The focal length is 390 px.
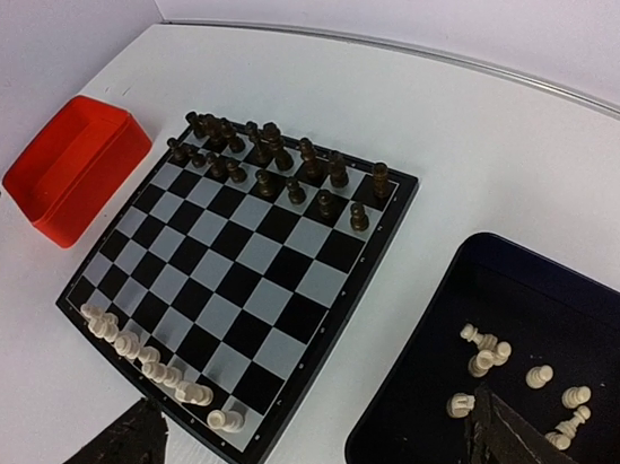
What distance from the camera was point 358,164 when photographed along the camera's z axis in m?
0.360

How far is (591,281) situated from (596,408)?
103 mm

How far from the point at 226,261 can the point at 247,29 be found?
16.91 inches

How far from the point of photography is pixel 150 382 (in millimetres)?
293

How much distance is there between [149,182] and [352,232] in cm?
24.2

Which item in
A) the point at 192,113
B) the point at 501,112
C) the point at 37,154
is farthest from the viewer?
the point at 37,154

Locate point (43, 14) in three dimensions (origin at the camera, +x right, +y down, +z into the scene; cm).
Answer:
(-48.2, -38.9, 50.8)

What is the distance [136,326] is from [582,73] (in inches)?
22.37

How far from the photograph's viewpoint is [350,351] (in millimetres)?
289

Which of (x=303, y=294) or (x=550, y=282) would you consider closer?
(x=550, y=282)

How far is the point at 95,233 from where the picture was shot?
0.418m

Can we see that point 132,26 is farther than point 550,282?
Yes

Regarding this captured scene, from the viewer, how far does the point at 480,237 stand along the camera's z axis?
10.00 inches

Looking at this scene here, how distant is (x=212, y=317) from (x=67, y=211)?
0.785ft

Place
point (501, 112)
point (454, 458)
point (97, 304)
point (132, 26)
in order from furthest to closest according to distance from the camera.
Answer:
point (132, 26) → point (501, 112) → point (97, 304) → point (454, 458)

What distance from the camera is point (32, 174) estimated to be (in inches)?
19.28

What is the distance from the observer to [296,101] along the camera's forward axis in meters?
0.448

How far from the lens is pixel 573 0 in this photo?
0.303 metres

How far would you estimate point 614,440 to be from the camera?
0.197 meters

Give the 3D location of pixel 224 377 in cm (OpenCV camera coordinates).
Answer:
(-6.7, 11.3, 28.4)

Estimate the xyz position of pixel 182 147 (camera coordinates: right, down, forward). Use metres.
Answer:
(-0.144, -0.095, 0.416)

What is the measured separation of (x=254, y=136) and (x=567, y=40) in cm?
37.8

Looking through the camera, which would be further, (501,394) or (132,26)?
(132,26)
